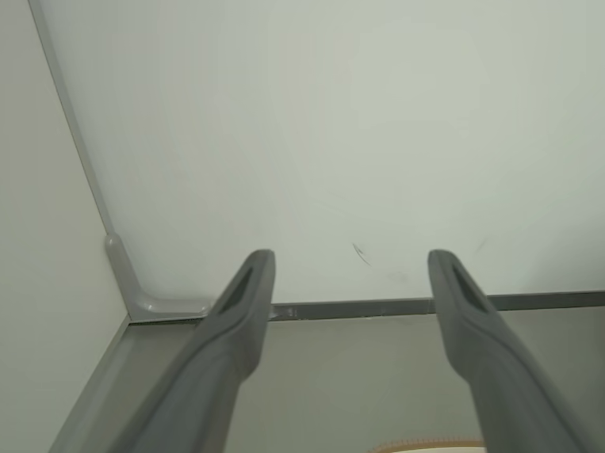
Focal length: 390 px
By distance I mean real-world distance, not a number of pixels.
A straight line from the spot at (283, 1) to the spot at (378, 277) would be 574 mm long.
In the depth comparison of the spot at (420, 397) and the spot at (378, 277), the closer one is the spot at (420, 397).
Measured point to point, the spot at (59, 314) and the spot at (420, 397) are 647 mm apart.
Comparing the spot at (59, 314) with the spot at (207, 297), the object at greater depth is the spot at (207, 297).
